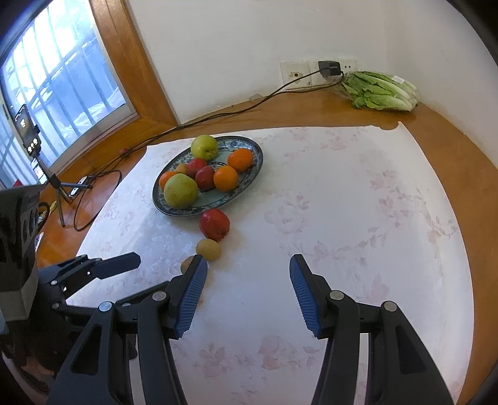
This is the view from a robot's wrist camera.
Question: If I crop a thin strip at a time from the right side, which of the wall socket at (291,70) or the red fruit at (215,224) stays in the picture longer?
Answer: the red fruit

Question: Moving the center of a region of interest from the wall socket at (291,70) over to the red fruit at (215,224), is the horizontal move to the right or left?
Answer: left

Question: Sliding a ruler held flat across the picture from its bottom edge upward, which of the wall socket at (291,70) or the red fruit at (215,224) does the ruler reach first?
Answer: the red fruit

